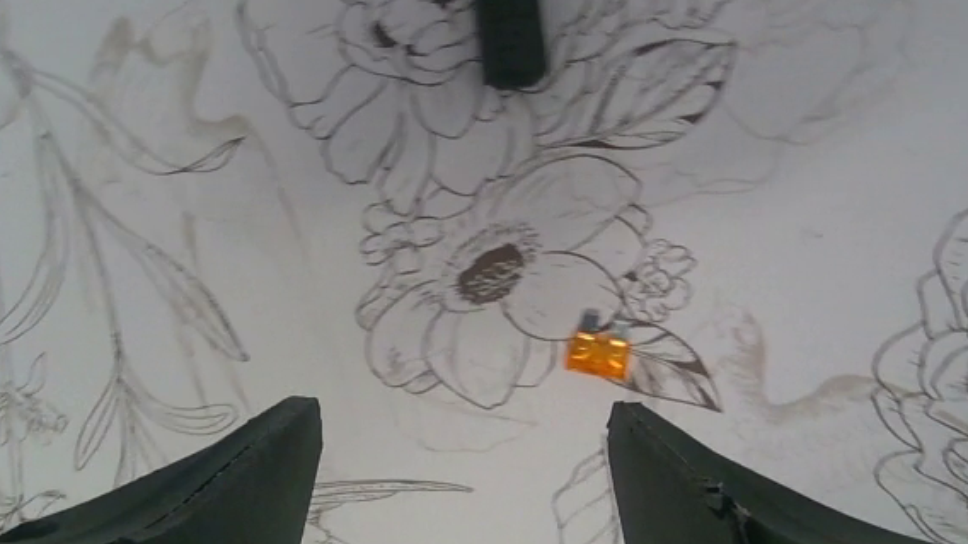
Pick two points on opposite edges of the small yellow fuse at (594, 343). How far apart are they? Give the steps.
Real span ≈ 1.8 cm
Endpoints: (571, 338), (629, 351)
Span in the image = √((629 − 571)² + (351 − 338)²) = 59 px
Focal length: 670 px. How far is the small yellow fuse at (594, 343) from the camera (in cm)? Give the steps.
Depth = focal length × real span / span in the image = 670 × 1.8 / 59 = 20.4 cm
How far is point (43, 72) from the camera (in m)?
0.206
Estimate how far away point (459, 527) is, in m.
0.231
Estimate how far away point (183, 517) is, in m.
0.080
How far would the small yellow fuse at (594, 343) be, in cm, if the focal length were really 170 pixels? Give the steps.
Depth = focal length × real span / span in the image = 170 × 1.8 / 59 = 5.2 cm
